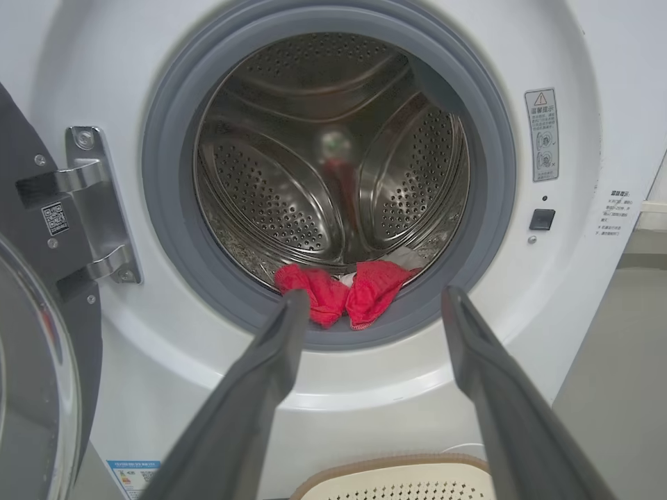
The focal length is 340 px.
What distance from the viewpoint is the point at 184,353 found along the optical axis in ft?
1.26

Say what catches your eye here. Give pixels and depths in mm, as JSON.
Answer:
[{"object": "metal hinge", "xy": [93, 201], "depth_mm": 297}]

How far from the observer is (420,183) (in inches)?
26.05

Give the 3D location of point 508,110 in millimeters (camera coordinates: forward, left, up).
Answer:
(281, -150, 120)

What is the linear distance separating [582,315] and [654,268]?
54.53 inches

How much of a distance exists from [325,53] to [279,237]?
348mm

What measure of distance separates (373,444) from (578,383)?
0.59m

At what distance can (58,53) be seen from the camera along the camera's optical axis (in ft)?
0.84

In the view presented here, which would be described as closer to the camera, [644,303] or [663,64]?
[663,64]

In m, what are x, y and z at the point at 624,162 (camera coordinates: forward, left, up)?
(0.280, -0.264, 0.081)

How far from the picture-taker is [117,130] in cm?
28.9

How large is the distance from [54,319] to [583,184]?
0.40m

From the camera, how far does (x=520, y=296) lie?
14.18 inches

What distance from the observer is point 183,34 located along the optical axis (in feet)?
0.85

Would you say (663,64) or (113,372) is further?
(113,372)

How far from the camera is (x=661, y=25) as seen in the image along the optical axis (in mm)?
234

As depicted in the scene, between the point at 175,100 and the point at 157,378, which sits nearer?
the point at 175,100

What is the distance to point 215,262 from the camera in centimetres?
37.2
